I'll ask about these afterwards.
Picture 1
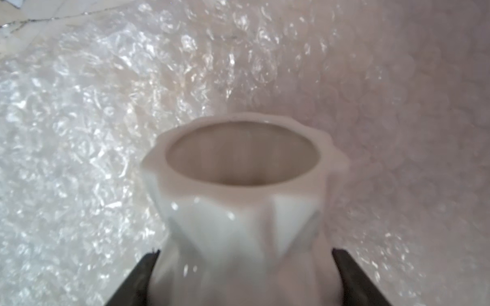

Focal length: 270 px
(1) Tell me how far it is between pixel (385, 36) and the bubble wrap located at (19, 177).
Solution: 164mm
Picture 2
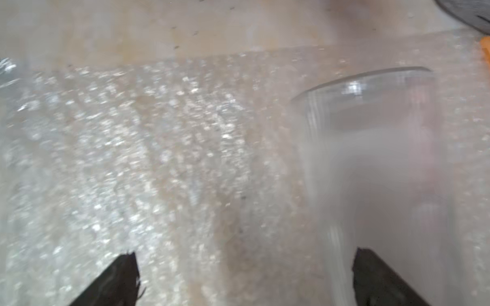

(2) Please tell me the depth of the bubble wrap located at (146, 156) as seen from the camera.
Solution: 190mm
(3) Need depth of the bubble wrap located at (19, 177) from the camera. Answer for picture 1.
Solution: 115mm
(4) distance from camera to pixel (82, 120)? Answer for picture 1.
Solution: 110mm
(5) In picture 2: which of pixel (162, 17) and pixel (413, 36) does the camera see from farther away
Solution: pixel (413, 36)
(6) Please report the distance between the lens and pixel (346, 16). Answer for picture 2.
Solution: 236mm
